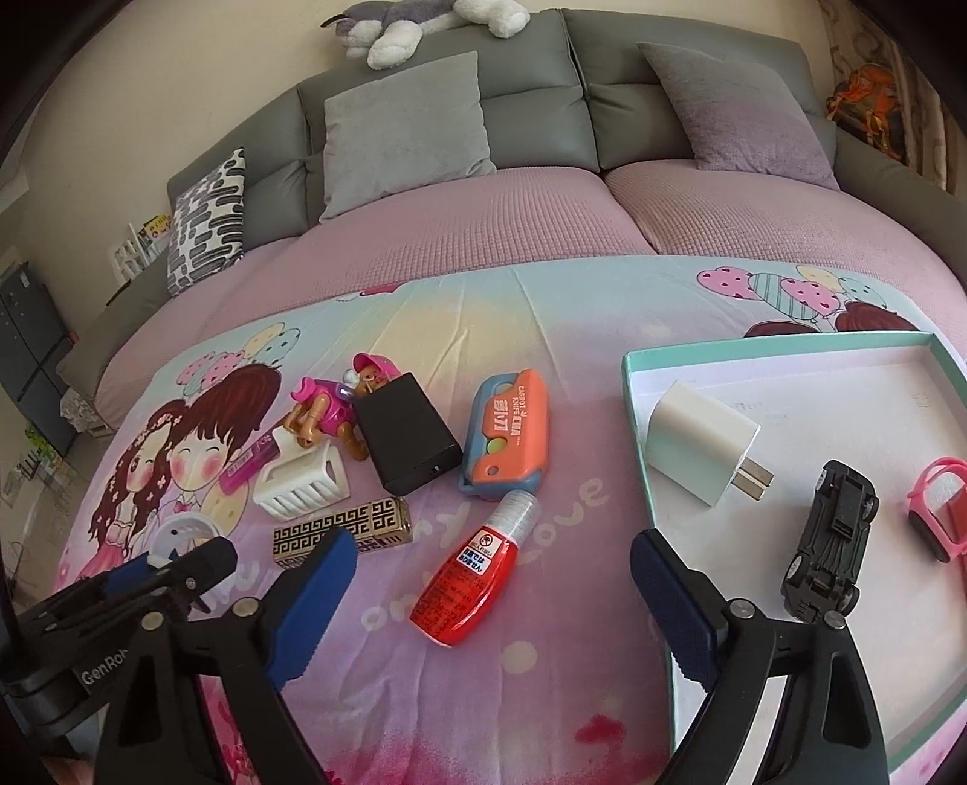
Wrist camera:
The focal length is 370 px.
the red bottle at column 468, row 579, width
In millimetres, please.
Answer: About 25 millimetres across.
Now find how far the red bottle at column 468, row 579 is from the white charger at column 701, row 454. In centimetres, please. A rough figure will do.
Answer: 10 centimetres
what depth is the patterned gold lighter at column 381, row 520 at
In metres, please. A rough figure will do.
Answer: It's roughly 0.17 metres from the lens.
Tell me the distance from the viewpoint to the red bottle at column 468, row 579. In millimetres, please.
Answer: 140 millimetres.
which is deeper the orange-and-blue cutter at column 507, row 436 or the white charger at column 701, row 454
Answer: I think the orange-and-blue cutter.
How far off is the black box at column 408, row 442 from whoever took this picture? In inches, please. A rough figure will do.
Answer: 7 inches or so.
